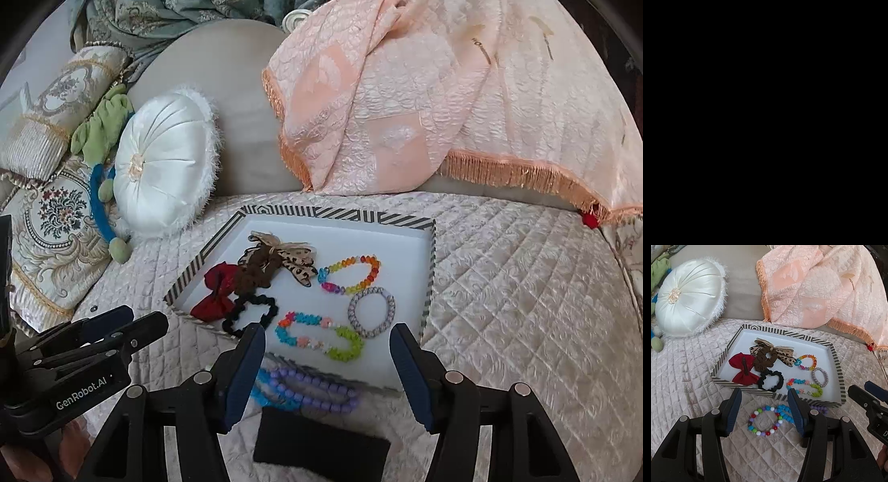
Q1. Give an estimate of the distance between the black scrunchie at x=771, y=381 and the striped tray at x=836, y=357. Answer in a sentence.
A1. Taking depth into account, the black scrunchie at x=771, y=381 and the striped tray at x=836, y=357 are 8.8 in apart.

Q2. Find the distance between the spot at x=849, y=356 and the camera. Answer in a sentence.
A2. Along the camera's viewing axis, the spot at x=849, y=356 is 15.2 in out.

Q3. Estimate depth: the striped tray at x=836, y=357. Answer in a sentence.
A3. The distance between the lens and the striped tray at x=836, y=357 is 12.4 in.

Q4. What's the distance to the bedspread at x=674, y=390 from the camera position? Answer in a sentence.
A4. The distance between the lens and the bedspread at x=674, y=390 is 8.6 in.

